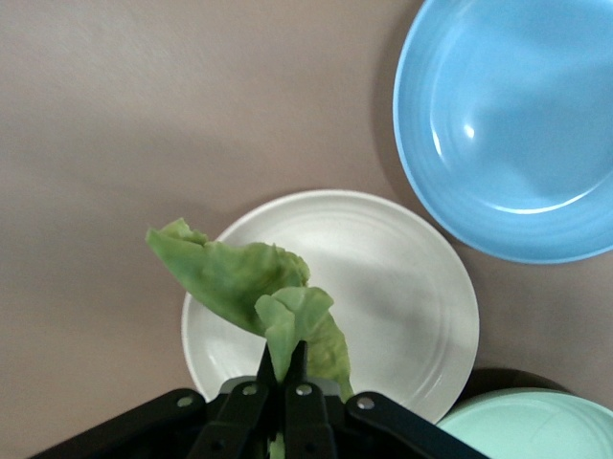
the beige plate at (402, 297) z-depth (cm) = 25.6
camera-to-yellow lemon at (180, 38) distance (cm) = Not in view.
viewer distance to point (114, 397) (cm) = 28.9
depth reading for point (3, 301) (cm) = 27.6
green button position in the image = Green button not visible.
